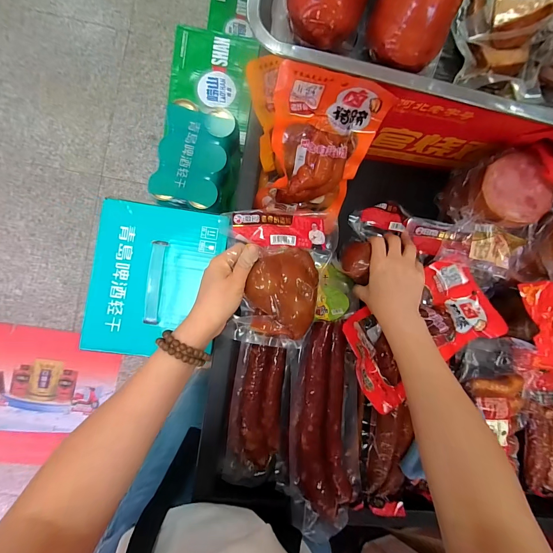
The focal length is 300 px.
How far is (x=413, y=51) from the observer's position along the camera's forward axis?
0.829ft

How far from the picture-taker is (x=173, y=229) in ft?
1.35

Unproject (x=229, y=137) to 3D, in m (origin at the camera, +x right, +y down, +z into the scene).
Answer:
(-0.087, -0.256, 0.544)

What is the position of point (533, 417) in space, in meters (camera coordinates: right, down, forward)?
(0.395, 0.216, 0.466)

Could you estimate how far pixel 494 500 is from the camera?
0.24 meters

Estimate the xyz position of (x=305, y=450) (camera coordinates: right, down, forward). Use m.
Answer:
(0.038, 0.225, 0.392)

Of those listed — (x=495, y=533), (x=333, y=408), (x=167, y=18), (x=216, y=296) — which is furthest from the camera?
(x=167, y=18)

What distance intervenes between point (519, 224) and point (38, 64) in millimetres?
1728

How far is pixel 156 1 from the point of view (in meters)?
1.25

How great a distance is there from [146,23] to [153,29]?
3.8 cm

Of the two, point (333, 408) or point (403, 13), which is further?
point (333, 408)

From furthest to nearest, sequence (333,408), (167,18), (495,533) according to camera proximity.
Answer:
(167,18) > (333,408) > (495,533)

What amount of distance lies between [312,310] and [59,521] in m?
0.30

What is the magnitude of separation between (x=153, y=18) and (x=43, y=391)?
156.8 cm

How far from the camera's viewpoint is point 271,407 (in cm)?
42.4

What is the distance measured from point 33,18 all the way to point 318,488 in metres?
1.88

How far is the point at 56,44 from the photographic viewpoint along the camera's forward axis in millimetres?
1206

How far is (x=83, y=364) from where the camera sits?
1.16 metres

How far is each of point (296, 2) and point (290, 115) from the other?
0.10 meters

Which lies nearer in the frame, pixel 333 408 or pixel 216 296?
pixel 216 296

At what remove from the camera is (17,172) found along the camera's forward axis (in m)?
1.15

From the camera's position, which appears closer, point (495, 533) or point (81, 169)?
point (495, 533)

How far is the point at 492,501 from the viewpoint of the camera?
0.24 m
